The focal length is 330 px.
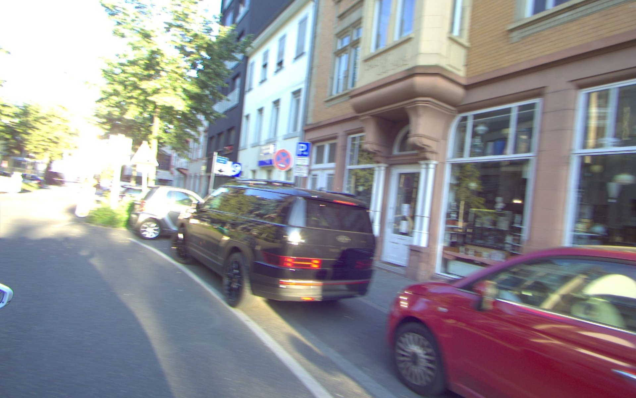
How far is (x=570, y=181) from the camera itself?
18.6 ft

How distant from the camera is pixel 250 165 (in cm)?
1877

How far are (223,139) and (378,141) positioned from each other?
56.6 feet

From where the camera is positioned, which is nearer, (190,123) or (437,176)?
(437,176)

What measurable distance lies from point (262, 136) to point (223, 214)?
42.9 feet

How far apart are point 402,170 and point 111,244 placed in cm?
763

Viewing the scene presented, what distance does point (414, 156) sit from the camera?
327 inches

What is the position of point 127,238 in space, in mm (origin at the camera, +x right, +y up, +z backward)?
(-5452, -830, -9254)

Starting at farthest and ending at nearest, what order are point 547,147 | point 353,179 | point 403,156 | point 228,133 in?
point 228,133, point 353,179, point 403,156, point 547,147

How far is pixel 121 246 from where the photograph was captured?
25.8ft

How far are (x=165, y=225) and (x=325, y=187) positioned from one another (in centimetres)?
567

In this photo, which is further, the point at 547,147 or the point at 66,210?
the point at 66,210

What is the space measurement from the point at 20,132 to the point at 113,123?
66.9 feet

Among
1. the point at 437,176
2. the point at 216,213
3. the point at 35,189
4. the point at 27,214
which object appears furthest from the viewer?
the point at 35,189

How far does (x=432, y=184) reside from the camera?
7661 millimetres

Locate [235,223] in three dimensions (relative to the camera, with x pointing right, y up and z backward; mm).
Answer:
(-1217, -218, -4743)

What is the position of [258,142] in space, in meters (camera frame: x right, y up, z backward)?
(-3.53, 3.62, -18.84)

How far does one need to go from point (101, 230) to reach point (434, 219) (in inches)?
388

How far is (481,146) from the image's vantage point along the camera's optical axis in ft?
24.0

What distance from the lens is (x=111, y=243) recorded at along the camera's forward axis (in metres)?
8.19

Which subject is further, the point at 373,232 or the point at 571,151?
the point at 571,151

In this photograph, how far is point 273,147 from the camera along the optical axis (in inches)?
623

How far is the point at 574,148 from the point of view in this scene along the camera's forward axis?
224 inches
